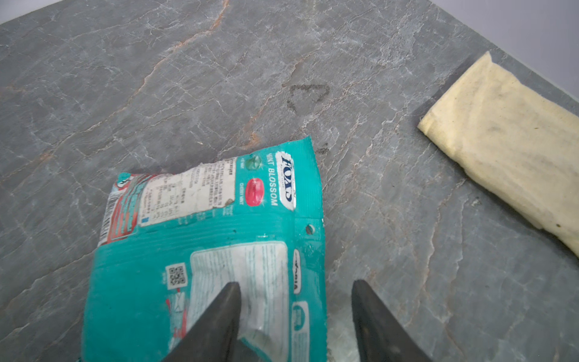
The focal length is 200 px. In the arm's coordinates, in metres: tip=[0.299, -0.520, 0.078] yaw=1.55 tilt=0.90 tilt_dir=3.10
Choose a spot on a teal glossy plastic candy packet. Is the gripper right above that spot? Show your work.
Teal glossy plastic candy packet: at (219, 238)
Where the gripper would land: (291, 294)
Offset right in the picture ≈ -0.039 m
Offset up in the picture ≈ 0.025 m
Picture right, in the arm's axes = (cos(yaw), sin(yaw)) = (cos(1.55), sin(1.55)) = (0.021, 1.000)
Picture up, in the arm's axes = (-sin(yaw), cos(yaw)) = (-1.000, 0.021)
Move = offset right × picture right + offset up × picture up = -0.039 × (0.021, 1.000) + 0.025 × (-1.000, 0.021) = (-0.026, -0.038) m
New position = tip + move = (0.299, -0.520) + (-0.026, -0.038) = (0.273, -0.558) m
Length of the move = √((-0.026)² + (-0.038)²) = 0.046 m
Lined up (within 0.02 m)? 0.046 ≥ 0.02, so no
